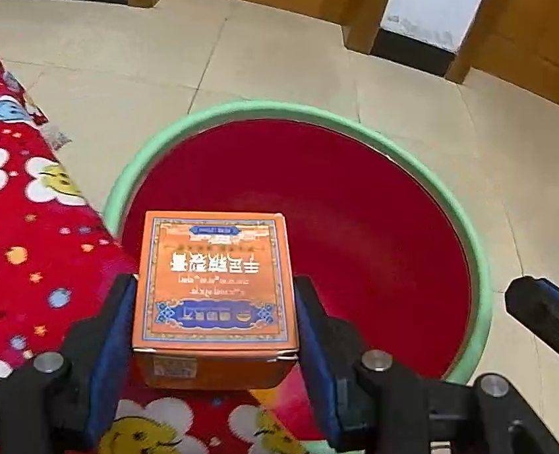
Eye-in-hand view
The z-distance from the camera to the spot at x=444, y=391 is 77 mm.
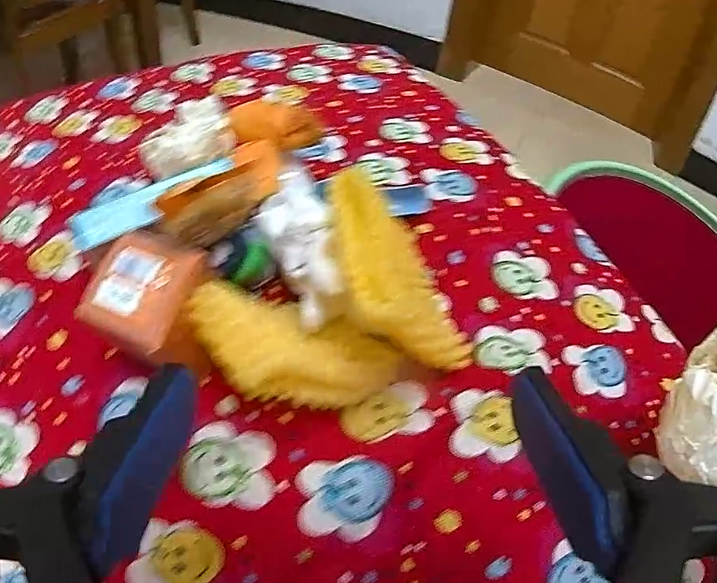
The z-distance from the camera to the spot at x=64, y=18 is 912 mm.
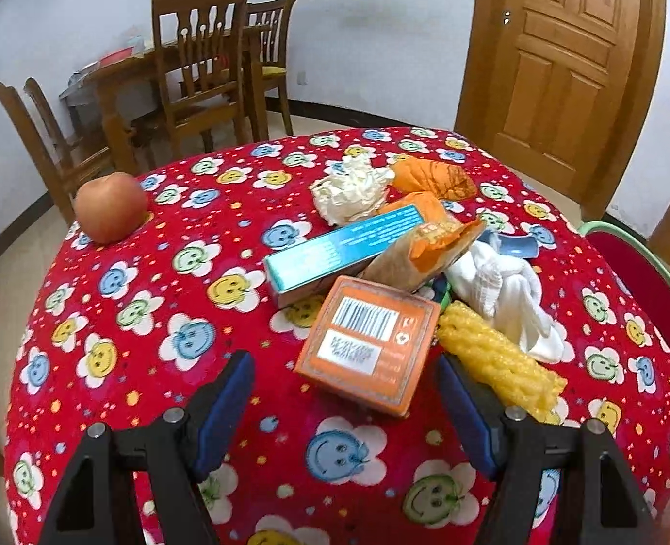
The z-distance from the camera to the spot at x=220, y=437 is 75 mm.
